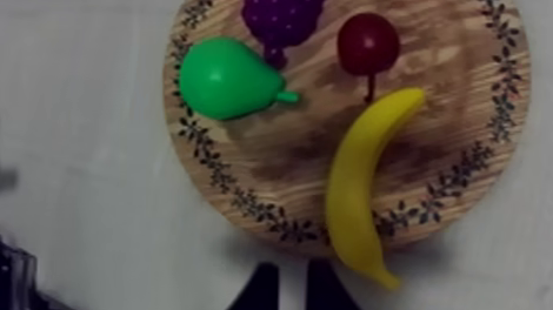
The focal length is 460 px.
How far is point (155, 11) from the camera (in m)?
0.40
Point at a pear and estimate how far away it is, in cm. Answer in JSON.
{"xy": [224, 79], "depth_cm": 32.2}
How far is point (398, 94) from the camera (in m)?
0.32
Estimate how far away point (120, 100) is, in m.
0.40
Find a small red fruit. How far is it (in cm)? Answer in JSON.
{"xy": [368, 42], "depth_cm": 31.2}
